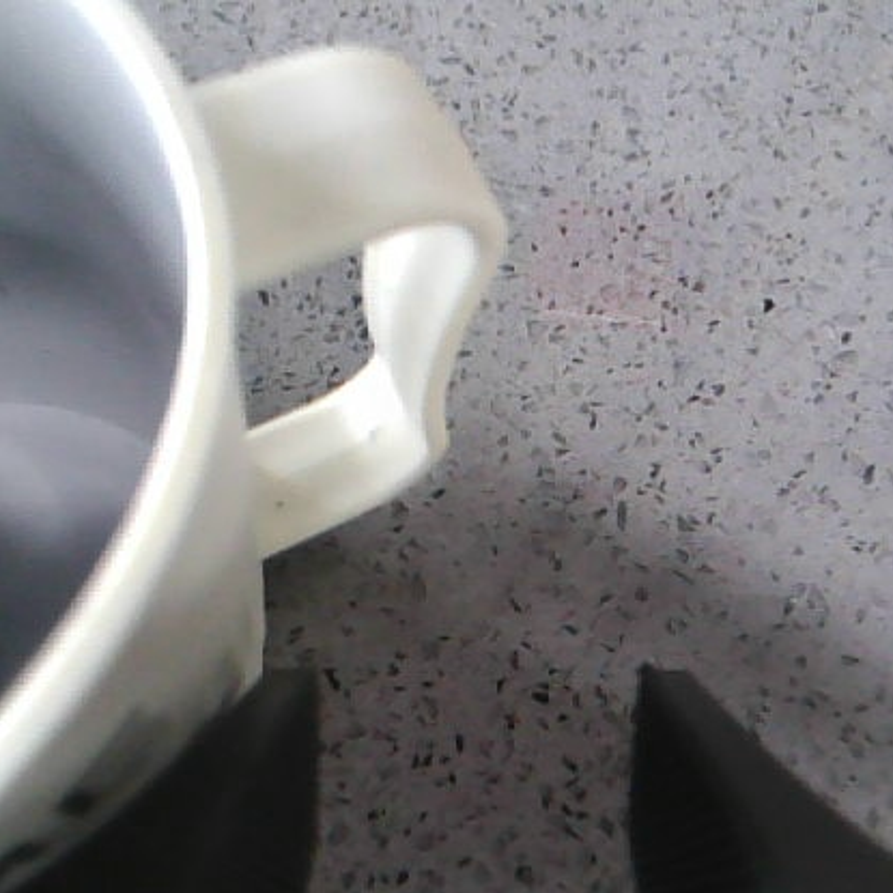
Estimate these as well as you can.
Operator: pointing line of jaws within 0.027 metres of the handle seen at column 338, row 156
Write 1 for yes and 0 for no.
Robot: 0
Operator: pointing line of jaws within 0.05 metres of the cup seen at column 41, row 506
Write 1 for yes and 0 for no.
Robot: 0
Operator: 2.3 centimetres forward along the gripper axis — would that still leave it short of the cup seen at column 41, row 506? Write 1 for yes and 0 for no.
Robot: 1
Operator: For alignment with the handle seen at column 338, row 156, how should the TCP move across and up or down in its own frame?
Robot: left 1.5 centimetres; up 6.6 centimetres
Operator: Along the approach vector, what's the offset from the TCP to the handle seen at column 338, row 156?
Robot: 0.7 centimetres
